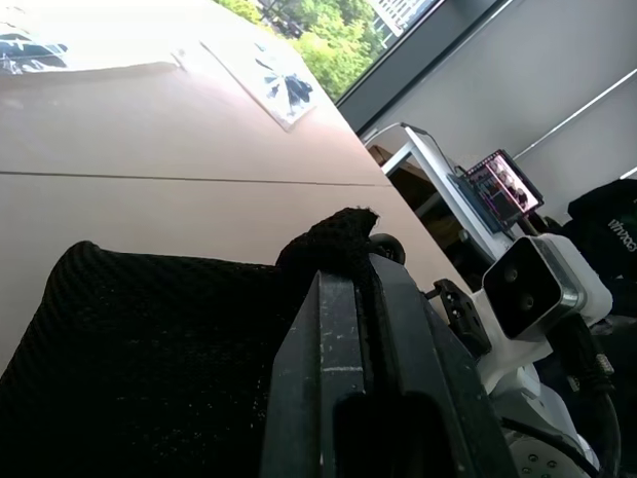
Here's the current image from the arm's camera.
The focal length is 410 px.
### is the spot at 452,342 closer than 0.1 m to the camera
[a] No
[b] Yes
b

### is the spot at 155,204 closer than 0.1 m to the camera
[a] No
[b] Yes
a

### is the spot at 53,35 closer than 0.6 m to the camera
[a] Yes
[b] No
a

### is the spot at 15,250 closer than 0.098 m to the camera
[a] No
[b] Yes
a

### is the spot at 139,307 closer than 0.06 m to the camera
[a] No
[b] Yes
a

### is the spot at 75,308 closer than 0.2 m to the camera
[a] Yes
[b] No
a

